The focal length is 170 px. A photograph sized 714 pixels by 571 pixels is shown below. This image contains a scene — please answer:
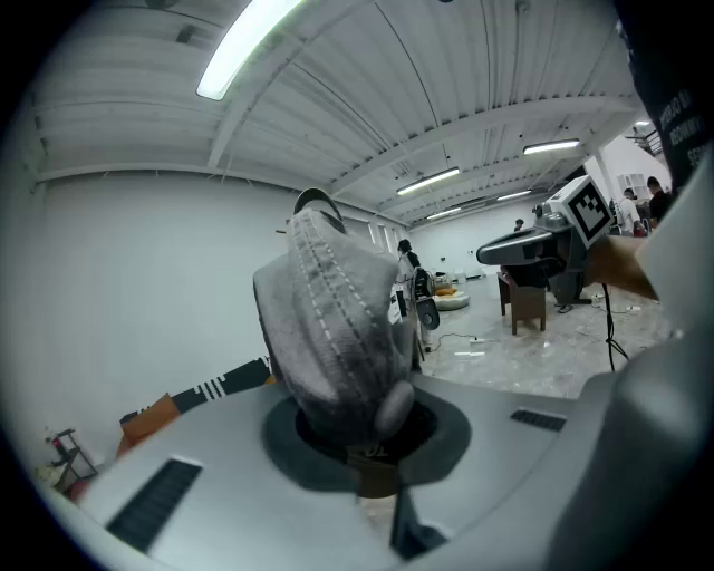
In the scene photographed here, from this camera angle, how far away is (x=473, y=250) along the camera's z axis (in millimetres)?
4713

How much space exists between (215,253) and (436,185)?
386.8cm

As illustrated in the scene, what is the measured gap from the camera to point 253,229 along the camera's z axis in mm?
1536

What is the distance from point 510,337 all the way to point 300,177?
3.31 m

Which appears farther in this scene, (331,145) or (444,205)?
(444,205)

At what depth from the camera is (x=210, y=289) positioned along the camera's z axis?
1.16 meters

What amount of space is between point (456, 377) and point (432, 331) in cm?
121.3

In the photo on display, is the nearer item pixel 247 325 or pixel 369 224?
pixel 247 325

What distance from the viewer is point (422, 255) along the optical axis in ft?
18.00

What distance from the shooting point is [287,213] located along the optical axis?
6.222ft

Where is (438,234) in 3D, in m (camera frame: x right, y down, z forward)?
(2.650, -1.655, 5.020)

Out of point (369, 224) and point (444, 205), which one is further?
point (444, 205)

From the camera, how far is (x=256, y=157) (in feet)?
4.39

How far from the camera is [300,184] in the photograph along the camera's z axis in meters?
1.92

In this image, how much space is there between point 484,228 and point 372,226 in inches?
143.94

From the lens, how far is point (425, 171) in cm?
250.0

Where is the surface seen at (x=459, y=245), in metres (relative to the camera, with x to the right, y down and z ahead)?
(3.275, -1.283, 4.861)
